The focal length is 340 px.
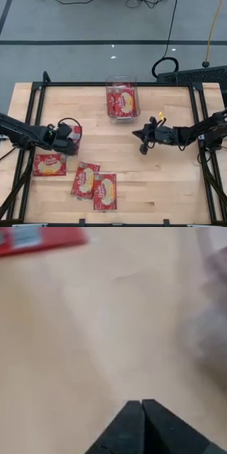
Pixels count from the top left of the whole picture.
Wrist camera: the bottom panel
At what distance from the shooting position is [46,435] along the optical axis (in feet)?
0.606

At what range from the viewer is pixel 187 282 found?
295mm

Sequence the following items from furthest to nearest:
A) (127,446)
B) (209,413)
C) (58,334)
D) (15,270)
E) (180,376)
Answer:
1. (15,270)
2. (58,334)
3. (180,376)
4. (209,413)
5. (127,446)

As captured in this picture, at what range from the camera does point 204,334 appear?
0.222m

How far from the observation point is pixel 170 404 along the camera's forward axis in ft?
0.655

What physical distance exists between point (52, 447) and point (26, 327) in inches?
4.17

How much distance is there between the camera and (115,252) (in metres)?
0.336

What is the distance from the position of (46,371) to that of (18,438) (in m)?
0.051

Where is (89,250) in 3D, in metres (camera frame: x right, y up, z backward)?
(-0.025, 0.090, -0.339)

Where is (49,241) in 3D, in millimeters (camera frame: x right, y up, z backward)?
(-65, 100, -339)

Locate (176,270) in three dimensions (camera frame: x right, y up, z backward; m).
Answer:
(0.058, 0.063, -0.309)

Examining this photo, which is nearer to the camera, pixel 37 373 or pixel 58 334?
pixel 37 373

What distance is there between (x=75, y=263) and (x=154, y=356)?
0.458 ft

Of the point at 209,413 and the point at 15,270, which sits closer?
the point at 209,413

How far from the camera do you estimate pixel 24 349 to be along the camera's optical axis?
9.30 inches

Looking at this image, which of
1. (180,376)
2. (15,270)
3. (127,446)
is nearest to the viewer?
(127,446)

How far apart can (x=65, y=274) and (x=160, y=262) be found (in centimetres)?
9.0

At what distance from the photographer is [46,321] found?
0.847 ft

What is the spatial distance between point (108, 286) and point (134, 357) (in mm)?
88

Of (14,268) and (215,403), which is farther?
(14,268)

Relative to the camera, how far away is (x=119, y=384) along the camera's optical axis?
0.694 feet

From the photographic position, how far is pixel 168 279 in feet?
0.982

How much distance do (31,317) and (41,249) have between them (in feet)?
0.347
